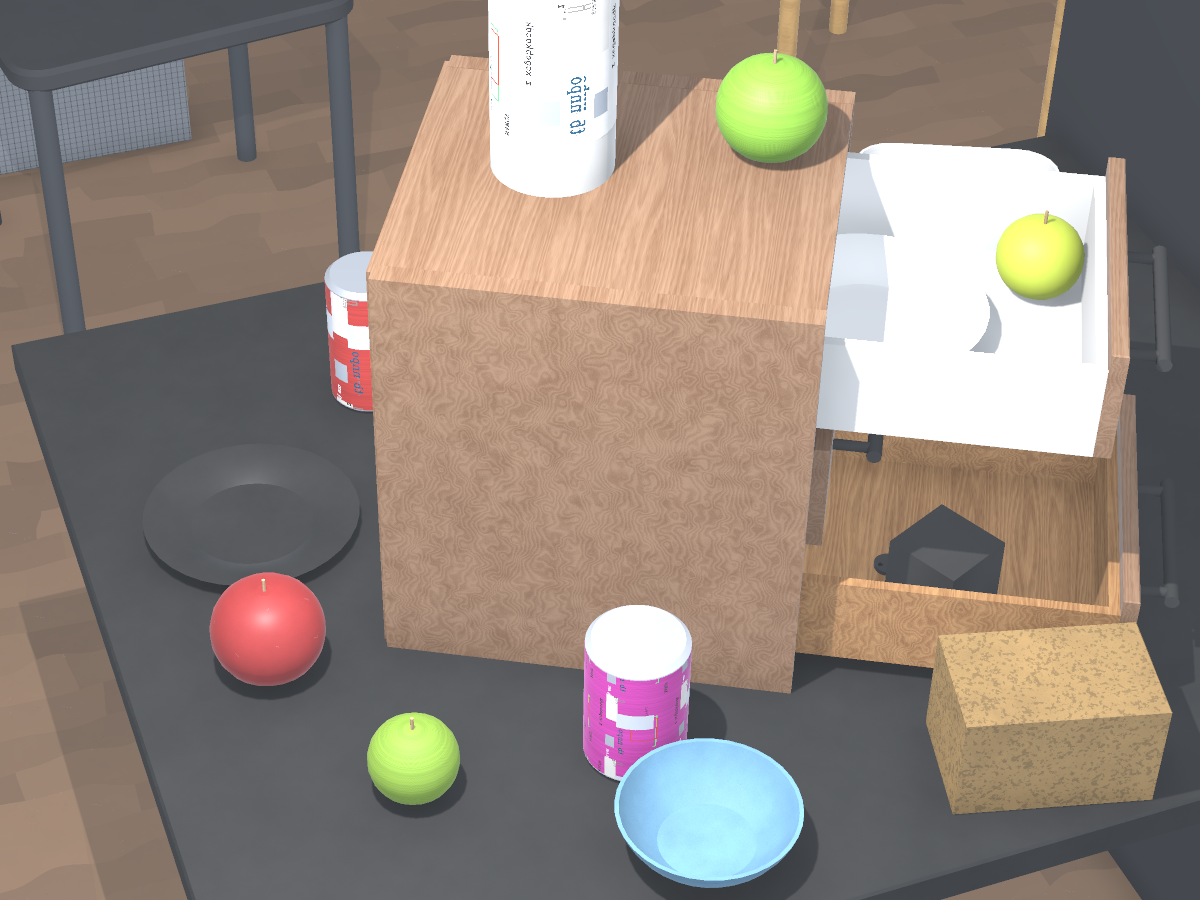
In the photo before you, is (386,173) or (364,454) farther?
(386,173)

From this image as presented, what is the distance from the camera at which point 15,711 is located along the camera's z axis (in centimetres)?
279.1

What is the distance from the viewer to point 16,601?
2926 mm

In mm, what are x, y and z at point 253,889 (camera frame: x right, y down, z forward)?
(-234, 296, 1698)

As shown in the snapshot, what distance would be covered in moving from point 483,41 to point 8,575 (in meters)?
1.335

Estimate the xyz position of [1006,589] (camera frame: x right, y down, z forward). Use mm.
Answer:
(308, 106, 1911)

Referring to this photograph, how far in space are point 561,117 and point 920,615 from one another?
44.5 cm

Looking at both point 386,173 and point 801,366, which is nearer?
point 801,366

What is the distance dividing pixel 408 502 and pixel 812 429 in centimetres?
29.8

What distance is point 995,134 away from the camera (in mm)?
3733

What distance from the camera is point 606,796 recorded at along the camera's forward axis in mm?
1768

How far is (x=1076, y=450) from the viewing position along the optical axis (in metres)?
1.701

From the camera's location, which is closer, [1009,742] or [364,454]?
[1009,742]

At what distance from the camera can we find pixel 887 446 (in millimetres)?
2015

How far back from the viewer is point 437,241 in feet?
5.571

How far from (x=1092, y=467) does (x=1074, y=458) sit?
0.017 metres

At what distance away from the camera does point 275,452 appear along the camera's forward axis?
2028mm
